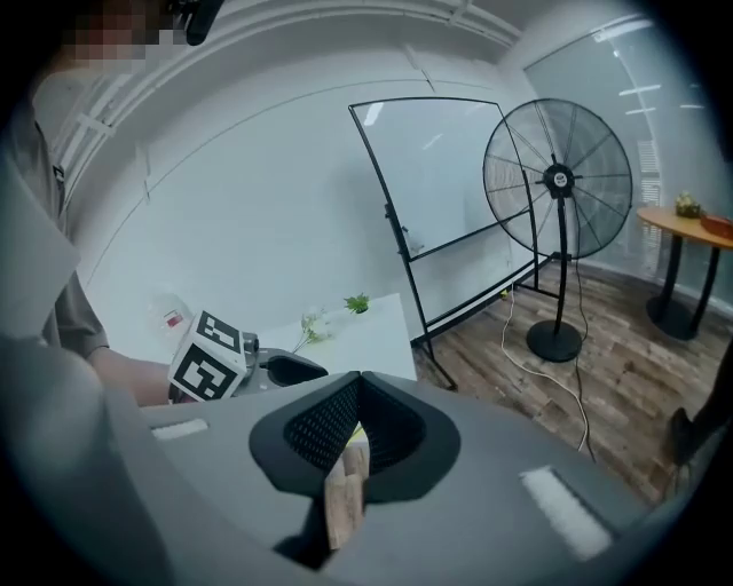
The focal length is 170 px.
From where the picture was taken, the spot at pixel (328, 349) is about 538 mm away.
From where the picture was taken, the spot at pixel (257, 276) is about 1033 mm away.
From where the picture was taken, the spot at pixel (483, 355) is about 1005 mm away.
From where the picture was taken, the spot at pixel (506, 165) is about 607 mm away.
